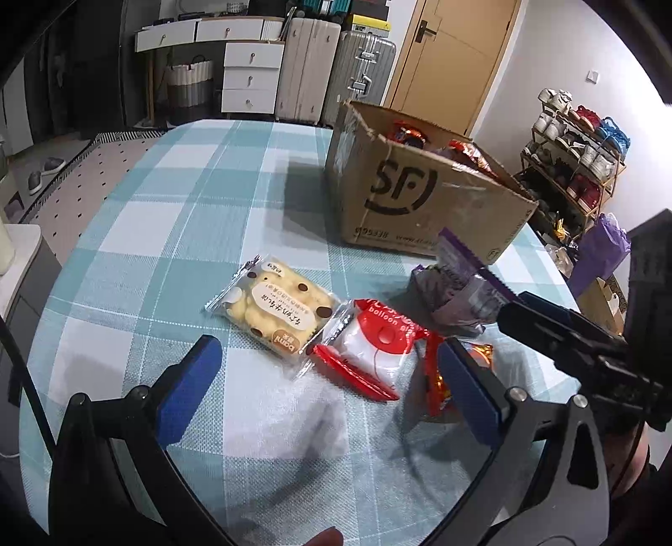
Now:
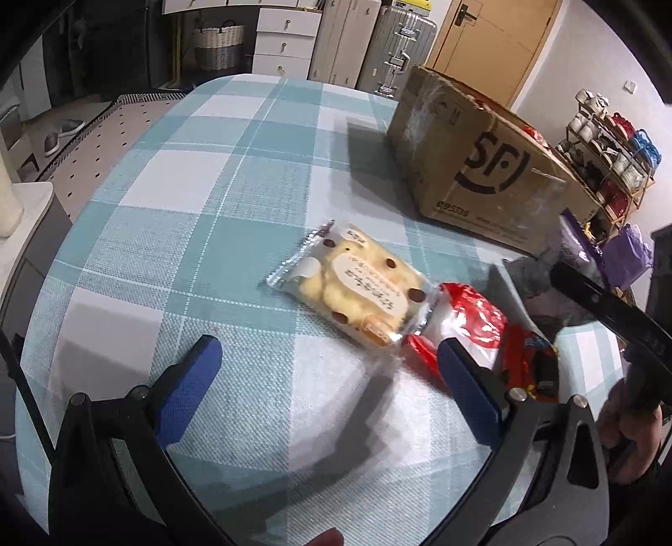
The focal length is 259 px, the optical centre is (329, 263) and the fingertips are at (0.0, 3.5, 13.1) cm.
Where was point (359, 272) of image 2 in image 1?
[273, 297]
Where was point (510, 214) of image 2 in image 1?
[433, 229]
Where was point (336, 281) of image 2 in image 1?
[254, 305]
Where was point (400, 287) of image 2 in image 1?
[309, 306]
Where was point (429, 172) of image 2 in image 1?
[346, 202]
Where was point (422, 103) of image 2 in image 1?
[343, 138]
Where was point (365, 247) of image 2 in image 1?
[281, 276]
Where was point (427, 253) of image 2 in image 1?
[348, 275]
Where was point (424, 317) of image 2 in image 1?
[334, 330]
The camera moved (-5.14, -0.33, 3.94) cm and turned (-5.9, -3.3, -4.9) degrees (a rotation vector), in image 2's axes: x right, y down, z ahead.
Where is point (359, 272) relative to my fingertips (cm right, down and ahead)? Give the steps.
Match in image 1: (273, 297)
Lens distortion: small
With the camera's turn undone = (273, 297) rotated by (5.9, 3.3, 4.9) degrees = (287, 266)
Disparity in x = 287 - 359 = -72 px
Pixels from centre = 287 - 329 = -42 px
Depth = (focal length × move right - pixels from centre × move ahead) / disparity = (259 × (-5.14) - (-42) × 3.94) / (-72) = (-1331.26 - (-165.48)) / (-72) = -1165.78 / (-72) = 16.2 cm
Right of the camera = (x - centre x) × depth / focal length = (359 - 329) × 16.2 / 259 = 1.9 cm
Down from the camera = (y - centre y) × depth / focal length = (272 - 263) × 16.2 / 259 = 0.6 cm
From the fingertips = (right, down, depth) - fingertips = (1.9, 0.6, 16.2) - (0.0, 3.5, 13.1) = (1.9, -2.9, 3.1) cm
Between the fingers? no
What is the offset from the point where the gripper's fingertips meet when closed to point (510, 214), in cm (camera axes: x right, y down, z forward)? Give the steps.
Match in image 1: (433, 229)
Lens distortion: too large to triangulate
Depth ≈ 20.8 cm
Right of the camera ≈ 18.0 cm
Down from the camera ≈ -4.8 cm
From the fingertips = (right, down, depth) - fingertips = (18.0, -4.8, 20.8) - (0.0, 3.5, 13.1) = (18.0, -8.3, 7.7) cm
Between the fingers? no
